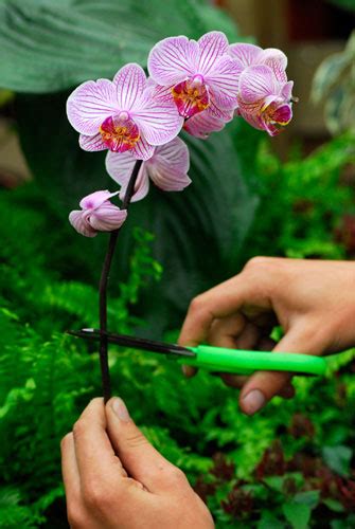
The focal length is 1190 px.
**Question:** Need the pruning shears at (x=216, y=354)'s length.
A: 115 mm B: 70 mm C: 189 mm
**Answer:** C: 189 mm

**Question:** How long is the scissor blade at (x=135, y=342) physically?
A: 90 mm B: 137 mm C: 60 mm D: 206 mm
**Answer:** A: 90 mm

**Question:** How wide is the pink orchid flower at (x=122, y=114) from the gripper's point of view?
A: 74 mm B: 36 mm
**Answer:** A: 74 mm

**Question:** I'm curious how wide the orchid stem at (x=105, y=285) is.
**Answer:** 6 mm

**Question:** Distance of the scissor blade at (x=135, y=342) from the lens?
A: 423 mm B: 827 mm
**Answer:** B: 827 mm

